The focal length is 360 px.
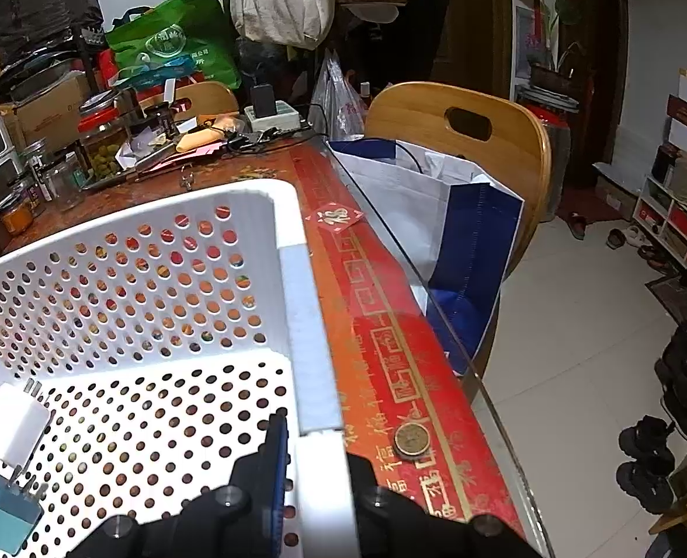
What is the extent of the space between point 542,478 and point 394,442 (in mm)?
999

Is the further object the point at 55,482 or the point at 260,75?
the point at 260,75

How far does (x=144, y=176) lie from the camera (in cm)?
61.9

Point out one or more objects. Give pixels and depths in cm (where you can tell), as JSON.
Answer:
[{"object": "coin", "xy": [412, 439], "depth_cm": 21.0}, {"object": "white perforated basket", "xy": [304, 304], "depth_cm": 11.5}, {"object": "teal charger", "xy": [3, 512]}, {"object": "white charger", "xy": [11, 425], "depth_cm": 16.4}, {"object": "wooden chair", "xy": [468, 124], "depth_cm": 63.5}]

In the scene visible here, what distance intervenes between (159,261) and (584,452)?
4.223ft

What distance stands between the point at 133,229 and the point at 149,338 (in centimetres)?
8.7

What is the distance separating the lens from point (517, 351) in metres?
1.24

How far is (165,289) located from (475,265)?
0.49m

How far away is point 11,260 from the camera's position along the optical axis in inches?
7.01

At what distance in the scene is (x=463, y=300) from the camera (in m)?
0.61

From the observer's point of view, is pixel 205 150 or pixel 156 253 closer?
pixel 156 253

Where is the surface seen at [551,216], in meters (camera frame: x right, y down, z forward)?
(1.309, -0.434, 1.974)

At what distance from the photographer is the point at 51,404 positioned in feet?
0.69

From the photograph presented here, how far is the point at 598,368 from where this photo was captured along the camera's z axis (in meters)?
1.15

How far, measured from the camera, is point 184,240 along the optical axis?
0.21 meters

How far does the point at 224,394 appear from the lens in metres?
0.23

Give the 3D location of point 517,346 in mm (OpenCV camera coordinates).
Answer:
(676, 234, 1249)
